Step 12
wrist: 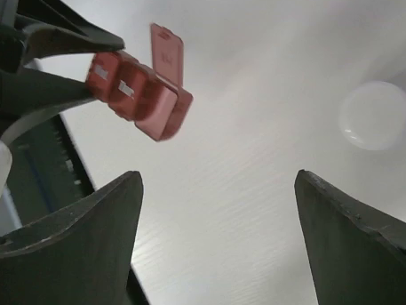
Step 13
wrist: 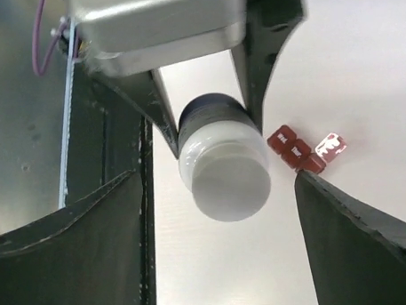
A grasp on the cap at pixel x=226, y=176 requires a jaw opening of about 3.8 centimeters.
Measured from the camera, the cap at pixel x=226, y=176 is 16.9 centimeters away.
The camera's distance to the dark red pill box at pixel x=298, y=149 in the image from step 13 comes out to 49.9 centimeters.
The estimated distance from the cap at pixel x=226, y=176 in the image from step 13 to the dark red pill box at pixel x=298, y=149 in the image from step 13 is 34.7 centimeters.
